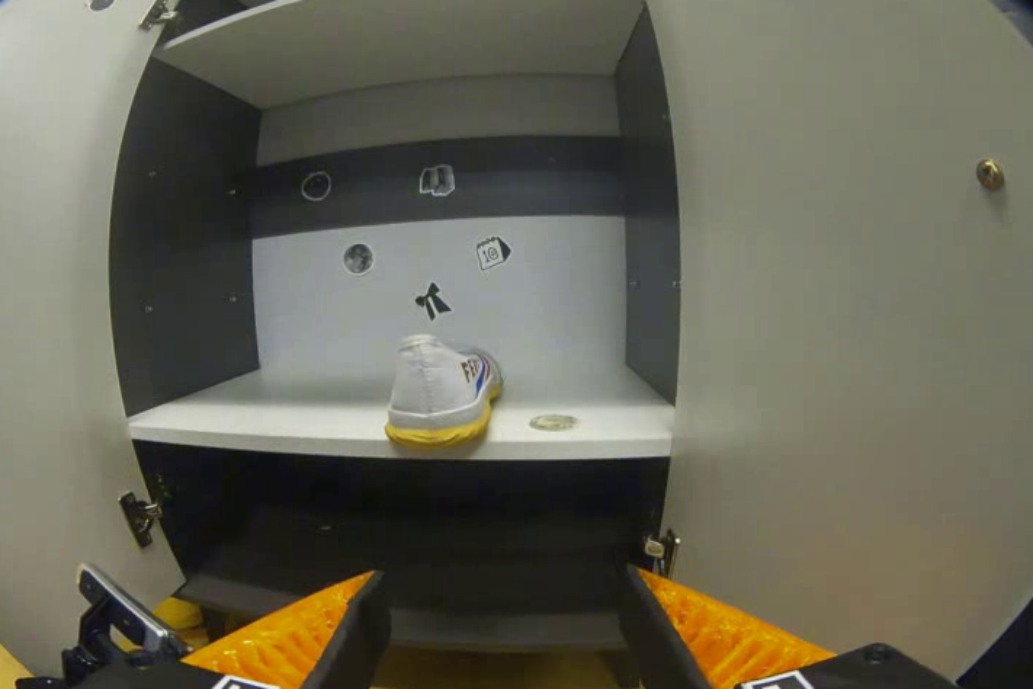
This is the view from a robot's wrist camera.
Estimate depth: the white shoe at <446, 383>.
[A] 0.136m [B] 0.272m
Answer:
B
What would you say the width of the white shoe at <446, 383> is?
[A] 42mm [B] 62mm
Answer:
B
